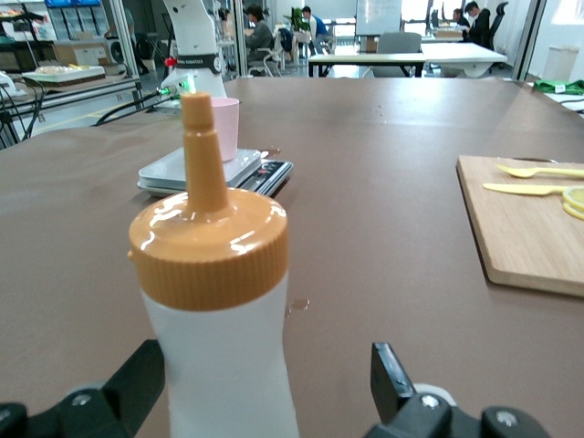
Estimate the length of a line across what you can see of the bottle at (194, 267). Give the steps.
True size ≈ 4.5 cm
Endpoints: (137, 271), (286, 263)
Apparent size = √((286 − 137)² + (271 − 263)²) = 149 px
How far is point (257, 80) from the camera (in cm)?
157.3
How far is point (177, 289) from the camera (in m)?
0.097
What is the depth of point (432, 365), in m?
0.254
